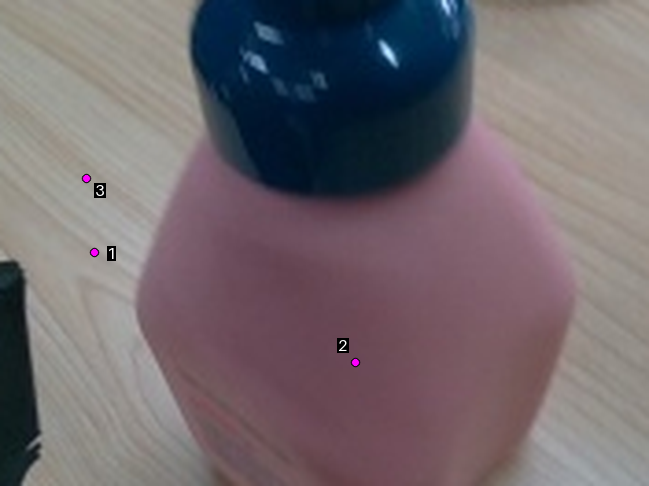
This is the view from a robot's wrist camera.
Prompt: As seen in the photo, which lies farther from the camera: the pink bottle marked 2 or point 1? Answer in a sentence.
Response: As for the pink bottle marked 2 and point 1, the farther away is point 1.

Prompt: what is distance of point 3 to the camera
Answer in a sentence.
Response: Point 3 lies at roughly 27.1 centimetres from the camera.

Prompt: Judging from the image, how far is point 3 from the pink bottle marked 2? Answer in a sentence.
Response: distance from point 3 to the pink bottle marked 2 is roughly 17.8 centimetres

